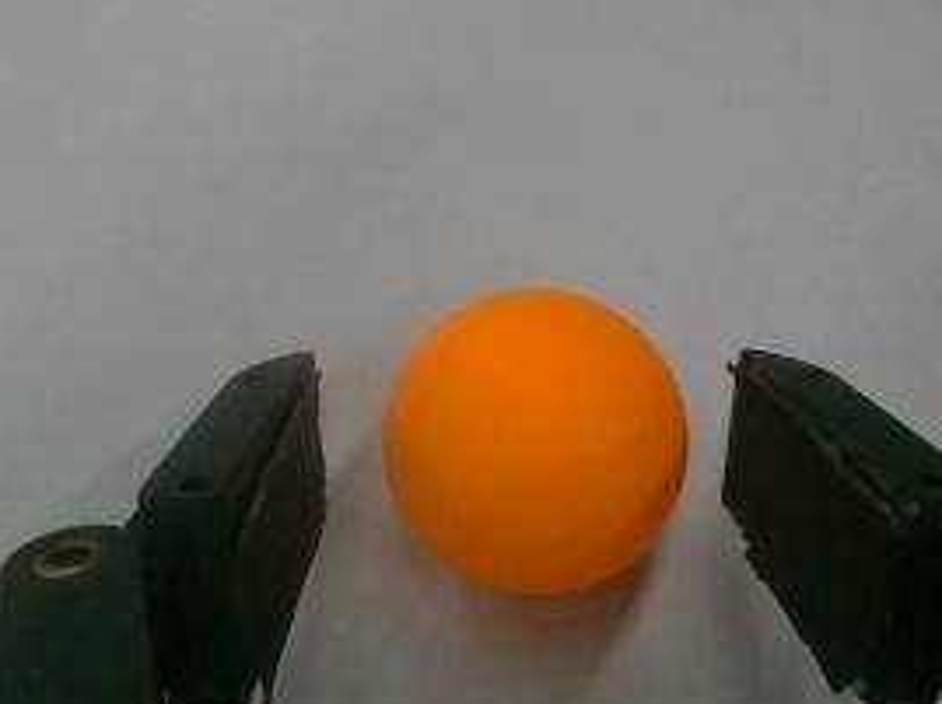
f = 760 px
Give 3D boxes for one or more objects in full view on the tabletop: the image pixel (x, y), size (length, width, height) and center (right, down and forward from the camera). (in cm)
orange ball: [534, 443]; [3.5, 2.9, 3.9]; [0.6, 1.6, 10.0] cm

